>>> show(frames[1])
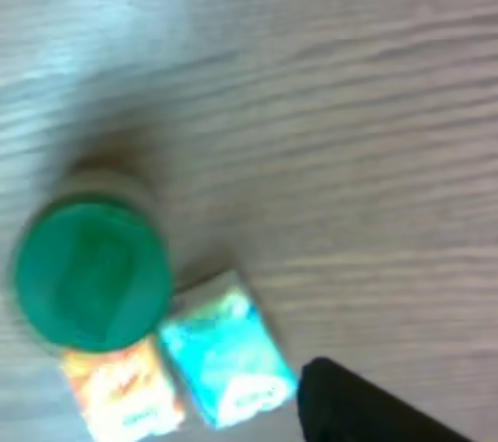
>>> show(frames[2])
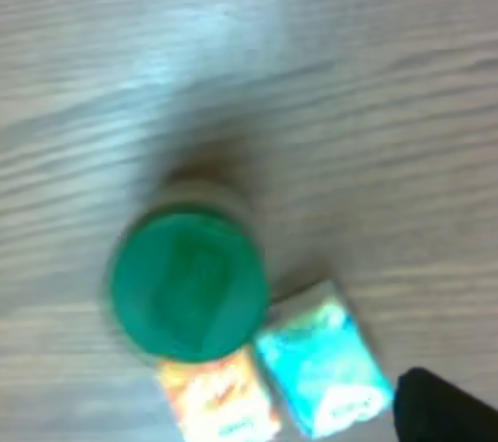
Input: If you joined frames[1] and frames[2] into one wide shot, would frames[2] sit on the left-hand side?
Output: Yes.
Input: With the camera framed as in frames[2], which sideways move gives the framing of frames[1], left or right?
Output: Right.
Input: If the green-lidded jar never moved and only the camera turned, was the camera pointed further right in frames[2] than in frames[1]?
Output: No.
